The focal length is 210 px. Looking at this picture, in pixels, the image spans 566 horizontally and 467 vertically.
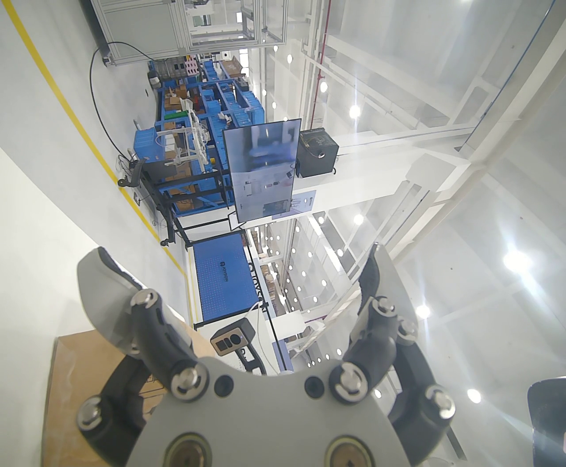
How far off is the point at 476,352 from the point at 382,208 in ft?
11.529

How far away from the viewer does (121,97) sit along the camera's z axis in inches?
93.82

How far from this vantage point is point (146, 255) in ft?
7.059

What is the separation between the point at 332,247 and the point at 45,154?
21.136 ft

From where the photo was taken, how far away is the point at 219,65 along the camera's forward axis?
4.940 metres

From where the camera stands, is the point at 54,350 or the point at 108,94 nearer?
the point at 54,350

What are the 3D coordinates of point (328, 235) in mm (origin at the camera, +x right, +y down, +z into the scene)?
(1797, -39, 6573)

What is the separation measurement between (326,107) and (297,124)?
3947 mm

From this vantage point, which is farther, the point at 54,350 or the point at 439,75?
the point at 439,75

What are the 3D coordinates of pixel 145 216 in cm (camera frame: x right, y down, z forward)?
(-139.4, -22.5, 232.0)

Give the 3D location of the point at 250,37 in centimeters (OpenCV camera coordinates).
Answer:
(-23.9, -235.0, 237.0)

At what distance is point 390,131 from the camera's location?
13.807 ft

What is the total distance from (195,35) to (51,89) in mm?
1796

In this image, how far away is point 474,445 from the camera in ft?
12.396

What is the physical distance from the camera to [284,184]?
2631mm

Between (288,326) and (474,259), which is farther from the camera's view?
(288,326)

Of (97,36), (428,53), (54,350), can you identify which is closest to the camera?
(54,350)

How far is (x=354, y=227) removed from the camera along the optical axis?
5.738m

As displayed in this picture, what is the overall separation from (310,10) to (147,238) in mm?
5961

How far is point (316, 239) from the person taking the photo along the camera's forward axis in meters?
6.796

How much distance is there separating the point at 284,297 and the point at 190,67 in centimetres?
664.6

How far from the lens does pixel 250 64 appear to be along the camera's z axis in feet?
19.326

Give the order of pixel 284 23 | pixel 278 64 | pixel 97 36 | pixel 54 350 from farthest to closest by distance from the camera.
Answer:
pixel 278 64 > pixel 284 23 > pixel 97 36 > pixel 54 350
